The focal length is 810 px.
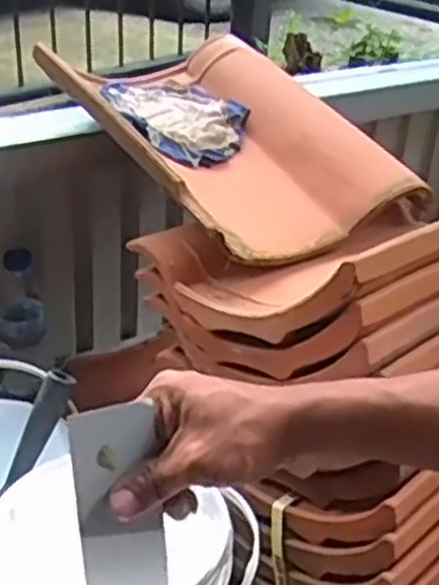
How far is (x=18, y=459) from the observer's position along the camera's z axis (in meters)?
0.724

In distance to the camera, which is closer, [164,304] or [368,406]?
[368,406]

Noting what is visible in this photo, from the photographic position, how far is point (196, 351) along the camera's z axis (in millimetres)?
723

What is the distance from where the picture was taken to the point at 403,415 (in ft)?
1.511

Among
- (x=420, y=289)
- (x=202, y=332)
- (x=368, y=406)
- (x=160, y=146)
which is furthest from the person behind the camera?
(x=160, y=146)

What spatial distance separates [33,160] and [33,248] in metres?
0.126

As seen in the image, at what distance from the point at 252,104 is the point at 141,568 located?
1.783ft

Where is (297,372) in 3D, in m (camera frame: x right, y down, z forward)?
(0.059, 0.060, 0.616)

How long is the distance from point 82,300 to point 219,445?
59.9cm

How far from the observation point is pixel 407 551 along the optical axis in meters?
0.604

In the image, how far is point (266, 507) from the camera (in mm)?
710

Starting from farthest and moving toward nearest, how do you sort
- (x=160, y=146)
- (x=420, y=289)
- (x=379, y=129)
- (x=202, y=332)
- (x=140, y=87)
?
(x=379, y=129), (x=140, y=87), (x=160, y=146), (x=202, y=332), (x=420, y=289)

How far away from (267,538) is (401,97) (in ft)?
2.088

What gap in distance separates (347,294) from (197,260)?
201 millimetres

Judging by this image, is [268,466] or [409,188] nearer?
[268,466]

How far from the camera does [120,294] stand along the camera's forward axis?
3.506 ft

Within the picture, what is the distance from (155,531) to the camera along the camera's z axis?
514 millimetres

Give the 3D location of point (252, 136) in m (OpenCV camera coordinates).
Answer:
(0.037, -0.171, 0.872)

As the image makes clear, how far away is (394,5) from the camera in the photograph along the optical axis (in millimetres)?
2259

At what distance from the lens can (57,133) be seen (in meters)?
0.879

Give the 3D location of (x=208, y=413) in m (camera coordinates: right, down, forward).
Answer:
(-0.007, 0.072, 0.486)

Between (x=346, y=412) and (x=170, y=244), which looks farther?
(x=170, y=244)

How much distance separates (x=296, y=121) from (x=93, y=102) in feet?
0.762
